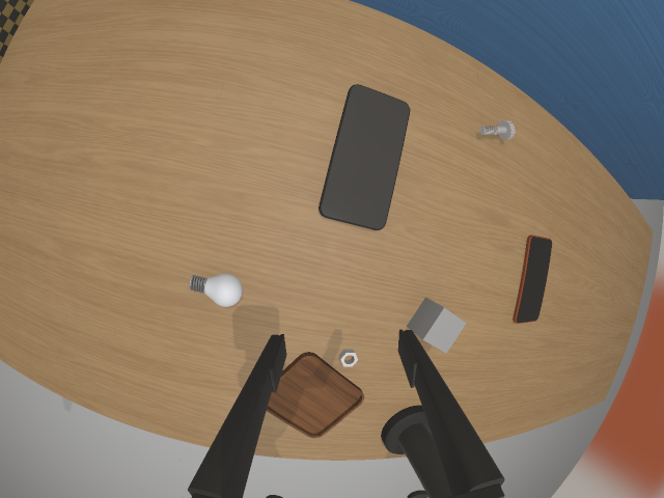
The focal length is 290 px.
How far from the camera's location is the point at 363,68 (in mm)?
294

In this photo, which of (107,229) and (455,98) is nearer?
(107,229)

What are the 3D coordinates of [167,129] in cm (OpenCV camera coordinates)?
(-18.0, -13.1, 25.8)

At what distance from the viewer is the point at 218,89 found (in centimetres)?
26.4

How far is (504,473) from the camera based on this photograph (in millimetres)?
1638

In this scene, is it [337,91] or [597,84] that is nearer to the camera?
[337,91]

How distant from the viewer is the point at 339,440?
0.349m

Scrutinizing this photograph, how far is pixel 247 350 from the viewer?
1.004 feet

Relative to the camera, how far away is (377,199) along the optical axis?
0.308 m

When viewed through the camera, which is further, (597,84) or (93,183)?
(597,84)

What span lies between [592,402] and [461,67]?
1.040m

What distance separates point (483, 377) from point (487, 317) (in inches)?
4.38

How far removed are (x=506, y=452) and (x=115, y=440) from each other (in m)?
2.674

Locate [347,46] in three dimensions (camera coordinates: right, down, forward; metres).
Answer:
(0.018, -0.246, 0.286)

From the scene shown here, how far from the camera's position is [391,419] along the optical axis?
357 mm

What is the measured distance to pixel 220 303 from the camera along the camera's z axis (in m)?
0.264

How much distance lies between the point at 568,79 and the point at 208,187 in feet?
2.234
